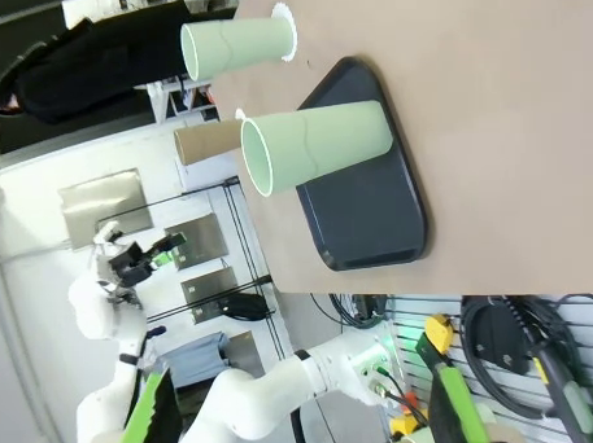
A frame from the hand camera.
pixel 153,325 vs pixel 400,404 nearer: pixel 400,404
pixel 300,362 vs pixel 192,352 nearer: pixel 300,362
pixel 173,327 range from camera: 3.9 m
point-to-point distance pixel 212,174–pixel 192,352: 1.6 m
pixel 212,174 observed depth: 4.3 m
